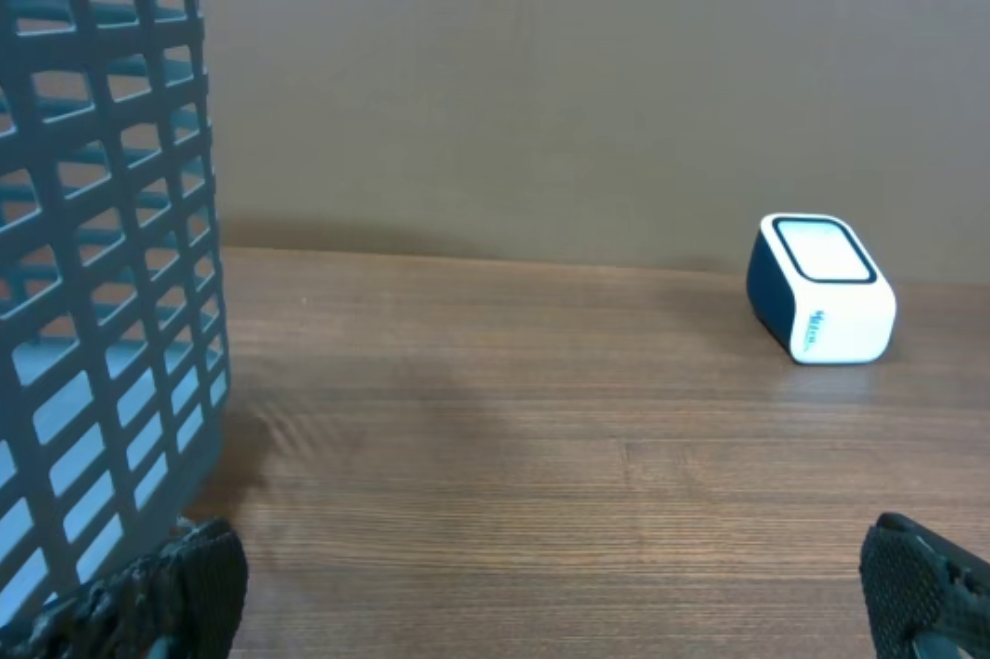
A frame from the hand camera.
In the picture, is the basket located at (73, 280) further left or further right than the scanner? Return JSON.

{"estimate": "left"}

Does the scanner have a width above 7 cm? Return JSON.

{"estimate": true}

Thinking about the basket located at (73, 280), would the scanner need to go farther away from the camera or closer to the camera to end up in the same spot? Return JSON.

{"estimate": "closer"}

